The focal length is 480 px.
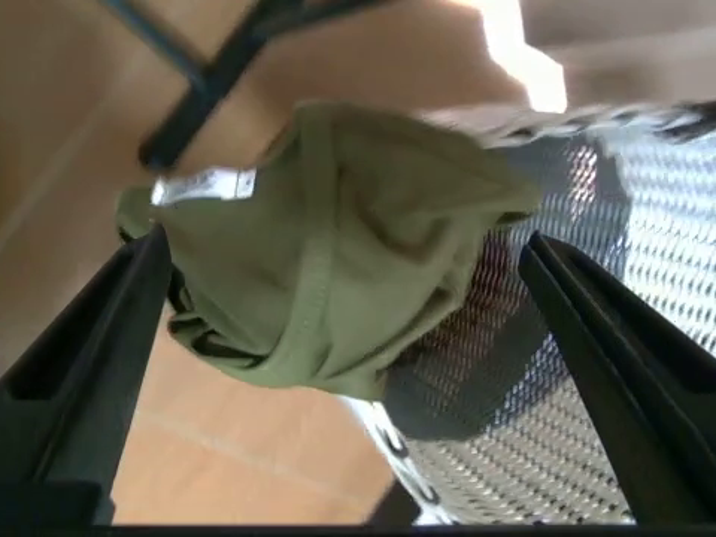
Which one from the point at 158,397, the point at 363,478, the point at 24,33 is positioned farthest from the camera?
the point at 363,478

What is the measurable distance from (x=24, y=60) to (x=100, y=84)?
7.1 centimetres

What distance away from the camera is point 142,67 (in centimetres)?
50.2

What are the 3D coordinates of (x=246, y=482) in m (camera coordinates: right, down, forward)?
(-0.189, 0.363, 0.805)

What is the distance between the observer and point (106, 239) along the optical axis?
554 millimetres

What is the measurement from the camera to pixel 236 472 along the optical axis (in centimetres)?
79.3

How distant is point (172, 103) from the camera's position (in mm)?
530

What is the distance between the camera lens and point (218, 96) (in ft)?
1.810

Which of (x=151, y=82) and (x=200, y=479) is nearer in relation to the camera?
(x=151, y=82)

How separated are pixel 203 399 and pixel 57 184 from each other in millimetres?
373

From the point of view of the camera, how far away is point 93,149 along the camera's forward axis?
51.0 cm

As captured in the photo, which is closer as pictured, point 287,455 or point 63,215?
point 63,215

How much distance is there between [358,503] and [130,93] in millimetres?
838

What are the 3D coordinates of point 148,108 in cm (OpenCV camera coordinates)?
(-23.3, -17.9, 52.0)

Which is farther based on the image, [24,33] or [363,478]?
[363,478]

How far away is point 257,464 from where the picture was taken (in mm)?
808

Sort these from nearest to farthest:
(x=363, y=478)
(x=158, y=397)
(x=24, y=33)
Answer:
(x=24, y=33)
(x=158, y=397)
(x=363, y=478)

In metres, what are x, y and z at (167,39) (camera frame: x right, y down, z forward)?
(-0.205, -0.247, 0.504)

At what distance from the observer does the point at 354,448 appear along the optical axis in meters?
0.904

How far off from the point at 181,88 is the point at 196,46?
4.8 cm

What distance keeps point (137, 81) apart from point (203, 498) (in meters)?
0.641

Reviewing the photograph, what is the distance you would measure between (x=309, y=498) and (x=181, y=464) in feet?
0.880

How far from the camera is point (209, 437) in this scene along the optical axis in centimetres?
74.6
